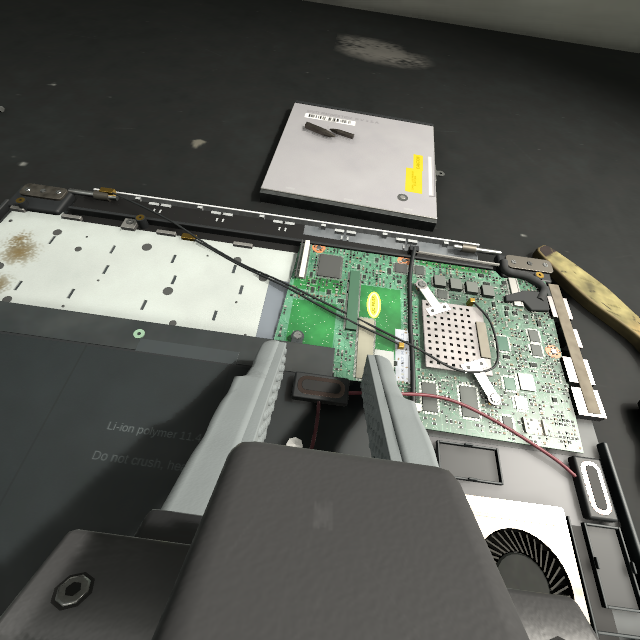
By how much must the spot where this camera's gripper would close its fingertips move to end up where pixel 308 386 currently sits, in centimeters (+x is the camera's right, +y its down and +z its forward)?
(-0.7, 1.0, -0.3)

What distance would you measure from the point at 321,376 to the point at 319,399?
11 mm

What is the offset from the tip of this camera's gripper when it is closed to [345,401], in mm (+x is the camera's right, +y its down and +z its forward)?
(10, 16, -5)

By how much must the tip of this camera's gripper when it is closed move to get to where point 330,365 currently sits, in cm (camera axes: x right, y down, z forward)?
(0.3, 0.2, 1.0)

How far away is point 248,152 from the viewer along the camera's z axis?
0.29m

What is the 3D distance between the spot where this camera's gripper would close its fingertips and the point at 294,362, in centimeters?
1.7

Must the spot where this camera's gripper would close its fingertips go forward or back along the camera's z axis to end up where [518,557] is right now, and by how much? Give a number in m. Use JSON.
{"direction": "back", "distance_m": 0.028}

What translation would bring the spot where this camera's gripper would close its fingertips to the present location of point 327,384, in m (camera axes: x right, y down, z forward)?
(0.001, 0.009, -0.002)

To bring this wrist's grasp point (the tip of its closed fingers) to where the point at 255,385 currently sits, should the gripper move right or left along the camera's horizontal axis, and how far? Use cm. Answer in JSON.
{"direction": "left", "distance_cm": 2.4}

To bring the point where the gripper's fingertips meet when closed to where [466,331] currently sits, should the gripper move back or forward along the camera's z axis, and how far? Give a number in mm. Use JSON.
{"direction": "forward", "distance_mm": 29}

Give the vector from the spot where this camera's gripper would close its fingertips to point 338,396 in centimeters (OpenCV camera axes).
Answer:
(0.6, 1.4, -0.4)

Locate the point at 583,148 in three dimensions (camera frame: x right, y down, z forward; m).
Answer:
(0.254, -0.165, 0.344)

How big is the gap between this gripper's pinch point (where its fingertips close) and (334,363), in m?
0.01

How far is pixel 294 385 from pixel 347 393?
2.5 centimetres

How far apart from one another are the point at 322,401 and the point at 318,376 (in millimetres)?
12

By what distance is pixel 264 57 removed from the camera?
1.282 ft

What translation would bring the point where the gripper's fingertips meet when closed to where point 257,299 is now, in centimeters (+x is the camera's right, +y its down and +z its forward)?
(-3.7, -3.2, 3.5)

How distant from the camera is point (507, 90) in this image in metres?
0.40

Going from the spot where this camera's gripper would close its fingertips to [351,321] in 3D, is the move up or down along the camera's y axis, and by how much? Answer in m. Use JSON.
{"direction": "up", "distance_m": 0.020}

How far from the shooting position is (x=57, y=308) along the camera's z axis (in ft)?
0.62
